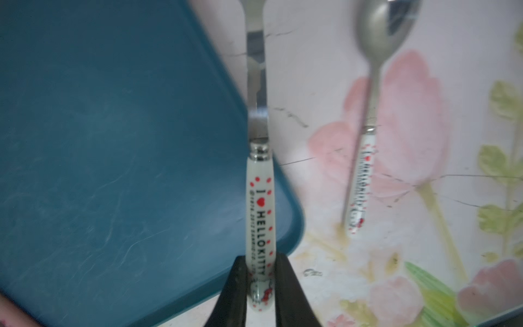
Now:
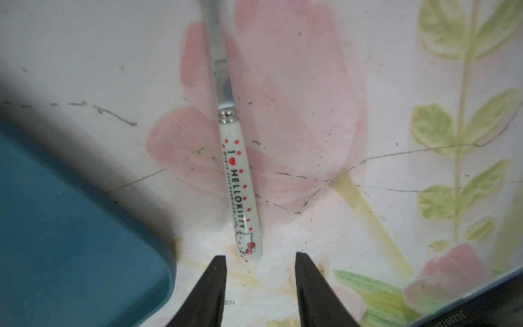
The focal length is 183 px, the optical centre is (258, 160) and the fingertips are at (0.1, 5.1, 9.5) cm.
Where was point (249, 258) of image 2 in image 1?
[356, 231]
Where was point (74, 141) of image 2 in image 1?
[267, 130]
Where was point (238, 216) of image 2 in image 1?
[359, 197]
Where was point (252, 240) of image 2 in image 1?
[362, 217]
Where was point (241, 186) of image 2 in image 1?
[368, 176]
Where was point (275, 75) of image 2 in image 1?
[398, 112]
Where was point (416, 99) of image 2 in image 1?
[483, 140]
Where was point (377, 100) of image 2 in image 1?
[457, 137]
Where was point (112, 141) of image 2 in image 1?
[289, 134]
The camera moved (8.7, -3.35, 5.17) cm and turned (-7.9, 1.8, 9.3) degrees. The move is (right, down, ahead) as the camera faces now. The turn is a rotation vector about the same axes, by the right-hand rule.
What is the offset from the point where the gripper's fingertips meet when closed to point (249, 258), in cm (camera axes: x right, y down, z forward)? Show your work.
Same point in image 1: (356, 231)
Lens distortion: small
Corrected for the turn = (356, 231) rotated by (7.9, -1.8, -9.3) degrees = (353, 187)
Shift in x = 353 - 249 = 104 px
Pixels from centre = 353 - 258 = 95 px
Depth = (focal length * move right - pixels from centre * move ahead) / shift = (183 * 8.7 - 95 * 5.17) / 104 = (1592.1 - 491.15) / 104 = 1100.95 / 104 = 10.6 cm
Right of the camera: about -0.6 cm
Down from the camera: about 5.3 cm
Offset = (right, down, depth) - fingertips = (-0.6, 5.3, 10.6) - (0.1, 5.1, 9.5) = (-0.7, 0.2, 1.1) cm
If I closed now, would that point be between the fingertips? maybe
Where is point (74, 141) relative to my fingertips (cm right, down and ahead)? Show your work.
Same point in image 1: (267, 130)
Lens distortion: small
Corrected for the turn = (267, 130) rotated by (7.9, -1.8, -9.3) degrees = (254, 103)
Shift in x = 254 - 74 = 180 px
Pixels from centre = 254 - 258 = -4 px
Depth = (focal length * move right - pixels from centre * move ahead) / shift = (183 * 8.7 - (-4) * 5.17) / 180 = (1592.1 - (-20.68)) / 180 = 1612.78 / 180 = 9.0 cm
Right of the camera = (x - centre x) * depth / focal length = (74 - 258) * 9.0 / 183 = -9.0 cm
Down from the camera = (y - centre y) * depth / focal length = (141 - 160) * 9.0 / 183 = -0.9 cm
Offset = (right, down, depth) - fingertips = (-9.0, -0.9, 9.0) - (0.1, 5.1, 9.5) = (-9.1, -6.0, -0.5) cm
If I closed now, would that point be between the fingertips? no
